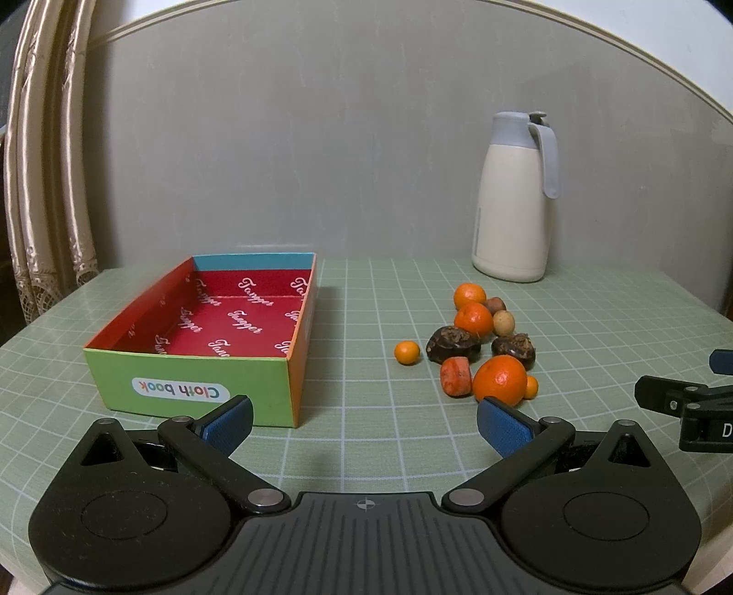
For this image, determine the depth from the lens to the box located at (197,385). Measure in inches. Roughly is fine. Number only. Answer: 8
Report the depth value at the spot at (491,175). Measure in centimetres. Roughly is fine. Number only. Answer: 45
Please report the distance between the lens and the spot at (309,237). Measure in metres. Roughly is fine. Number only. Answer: 0.59
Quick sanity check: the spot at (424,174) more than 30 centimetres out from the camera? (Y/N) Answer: Y
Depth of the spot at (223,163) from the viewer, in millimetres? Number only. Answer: 526
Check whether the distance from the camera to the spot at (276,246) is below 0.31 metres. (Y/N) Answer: N
